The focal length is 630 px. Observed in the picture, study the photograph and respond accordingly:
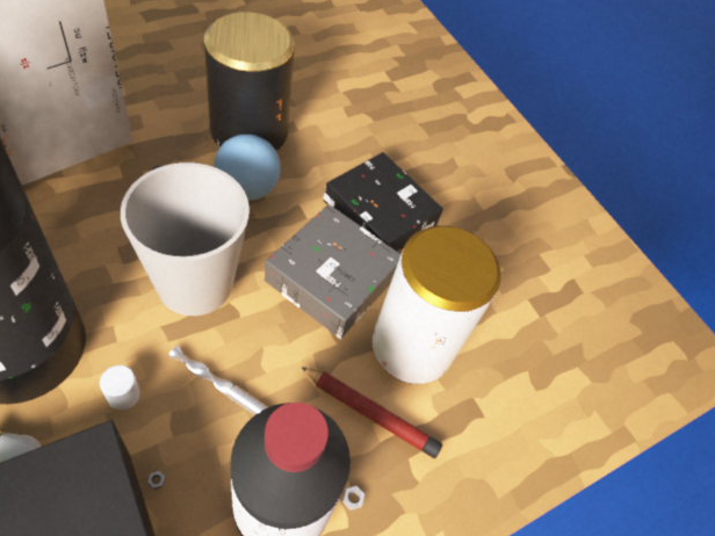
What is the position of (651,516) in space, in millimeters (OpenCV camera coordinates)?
(551, 466, 1180)

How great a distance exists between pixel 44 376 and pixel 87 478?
4.22 inches

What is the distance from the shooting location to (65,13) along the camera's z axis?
0.442 metres

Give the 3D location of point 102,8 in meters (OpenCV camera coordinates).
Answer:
(-0.188, -0.191, 0.458)

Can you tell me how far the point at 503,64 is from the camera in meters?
1.872

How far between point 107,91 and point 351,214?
0.742ft

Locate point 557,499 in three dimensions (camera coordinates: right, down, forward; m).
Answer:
(0.143, 0.166, 0.451)

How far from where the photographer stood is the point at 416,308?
0.398 m

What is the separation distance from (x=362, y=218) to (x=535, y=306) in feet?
0.549

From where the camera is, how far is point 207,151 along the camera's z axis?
58.2 centimetres

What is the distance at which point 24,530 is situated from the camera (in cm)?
32.8

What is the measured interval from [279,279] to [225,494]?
0.162 meters

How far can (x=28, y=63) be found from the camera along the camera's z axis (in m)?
0.452

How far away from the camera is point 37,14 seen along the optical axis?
1.412 ft

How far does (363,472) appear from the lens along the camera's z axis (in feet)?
1.448

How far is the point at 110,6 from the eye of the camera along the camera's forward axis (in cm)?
67.5

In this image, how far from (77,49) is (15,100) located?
0.060 m
